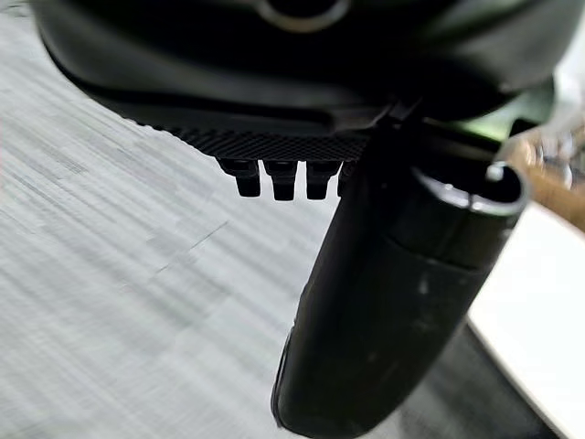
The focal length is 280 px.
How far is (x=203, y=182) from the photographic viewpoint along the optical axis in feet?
3.492

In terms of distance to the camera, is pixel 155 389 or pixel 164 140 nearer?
pixel 155 389

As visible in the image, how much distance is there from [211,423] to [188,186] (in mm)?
760

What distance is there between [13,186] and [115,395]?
25.89 inches

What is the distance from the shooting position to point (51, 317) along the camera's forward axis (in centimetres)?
56.4

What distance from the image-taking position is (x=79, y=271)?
655mm

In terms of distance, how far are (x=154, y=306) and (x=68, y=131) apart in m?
0.775

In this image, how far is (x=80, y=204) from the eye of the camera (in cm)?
78.9

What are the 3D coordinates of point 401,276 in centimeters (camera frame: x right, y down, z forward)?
(1.7, 0.8, 5.1)

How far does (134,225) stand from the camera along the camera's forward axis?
31.85 inches

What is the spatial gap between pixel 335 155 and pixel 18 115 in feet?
4.439

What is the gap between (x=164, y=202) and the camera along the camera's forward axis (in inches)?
35.96

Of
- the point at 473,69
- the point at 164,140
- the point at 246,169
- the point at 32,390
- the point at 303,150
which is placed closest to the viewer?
the point at 473,69

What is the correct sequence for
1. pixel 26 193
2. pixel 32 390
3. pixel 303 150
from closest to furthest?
pixel 303 150
pixel 32 390
pixel 26 193

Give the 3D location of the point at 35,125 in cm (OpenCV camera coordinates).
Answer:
(-91.8, -35.6, 92.7)

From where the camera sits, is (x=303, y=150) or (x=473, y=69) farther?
(x=303, y=150)

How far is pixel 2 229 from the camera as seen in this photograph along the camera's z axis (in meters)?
0.652

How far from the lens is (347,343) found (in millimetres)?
62

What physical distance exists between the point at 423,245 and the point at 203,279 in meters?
0.793

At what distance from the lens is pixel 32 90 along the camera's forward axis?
104.3 cm

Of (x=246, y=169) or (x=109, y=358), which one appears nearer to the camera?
(x=246, y=169)

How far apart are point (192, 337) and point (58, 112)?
1.012 meters

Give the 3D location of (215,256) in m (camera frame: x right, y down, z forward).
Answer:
(-0.277, 0.077, 0.840)
